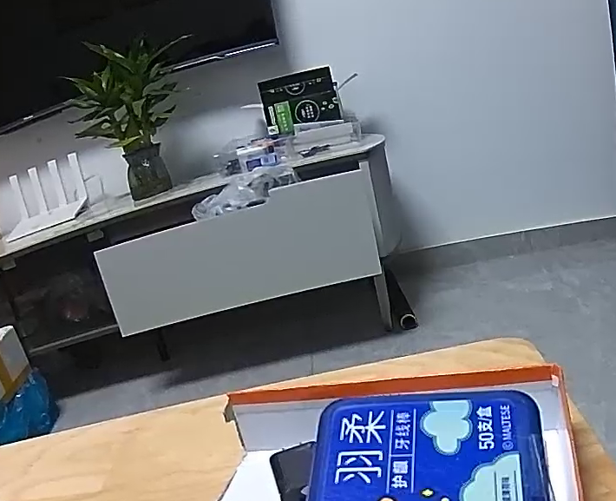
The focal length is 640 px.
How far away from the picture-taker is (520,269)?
5.671ft

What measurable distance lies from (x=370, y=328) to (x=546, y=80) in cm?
84.5

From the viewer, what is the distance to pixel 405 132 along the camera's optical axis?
1.760 meters

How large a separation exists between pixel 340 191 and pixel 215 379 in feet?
1.757

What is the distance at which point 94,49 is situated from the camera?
149.7cm

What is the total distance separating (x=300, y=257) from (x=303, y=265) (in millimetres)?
18

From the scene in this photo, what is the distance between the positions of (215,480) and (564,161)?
159.6cm

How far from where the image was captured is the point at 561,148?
174.5cm

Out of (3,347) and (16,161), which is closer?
(3,347)

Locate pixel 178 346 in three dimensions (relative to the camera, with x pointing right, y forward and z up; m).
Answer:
(-0.359, 1.753, -0.252)

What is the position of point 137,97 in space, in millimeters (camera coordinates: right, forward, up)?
(-413, 1502, 379)

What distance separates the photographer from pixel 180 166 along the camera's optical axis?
1799 mm

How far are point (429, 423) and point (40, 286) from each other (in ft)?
5.143

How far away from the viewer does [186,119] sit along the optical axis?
5.782 ft

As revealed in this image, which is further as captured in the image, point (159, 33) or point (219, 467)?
point (159, 33)

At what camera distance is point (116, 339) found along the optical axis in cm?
192.9

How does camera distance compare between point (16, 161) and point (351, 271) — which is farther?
point (16, 161)

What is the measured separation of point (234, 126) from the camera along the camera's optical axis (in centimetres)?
177.1

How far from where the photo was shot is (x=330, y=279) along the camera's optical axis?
139.5 cm

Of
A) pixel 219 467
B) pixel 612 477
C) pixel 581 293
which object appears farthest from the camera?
pixel 581 293

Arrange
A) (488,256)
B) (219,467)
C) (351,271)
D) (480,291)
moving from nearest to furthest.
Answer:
1. (219,467)
2. (351,271)
3. (480,291)
4. (488,256)

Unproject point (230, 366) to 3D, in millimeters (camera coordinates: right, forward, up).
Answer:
(-191, 1557, -276)

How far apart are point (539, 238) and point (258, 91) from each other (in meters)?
0.895
